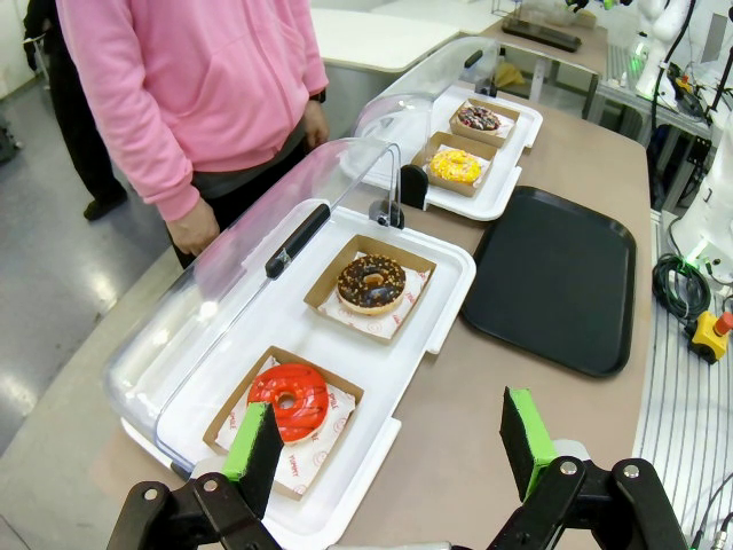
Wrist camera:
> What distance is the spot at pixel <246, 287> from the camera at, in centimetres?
34.0 cm
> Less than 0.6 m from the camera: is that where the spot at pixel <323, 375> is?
yes
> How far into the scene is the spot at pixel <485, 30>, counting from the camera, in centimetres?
140.5 cm
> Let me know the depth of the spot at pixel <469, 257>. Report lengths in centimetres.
59.0 cm
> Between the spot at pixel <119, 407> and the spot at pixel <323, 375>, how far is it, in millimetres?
236 mm
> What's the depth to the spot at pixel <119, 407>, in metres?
0.302 m
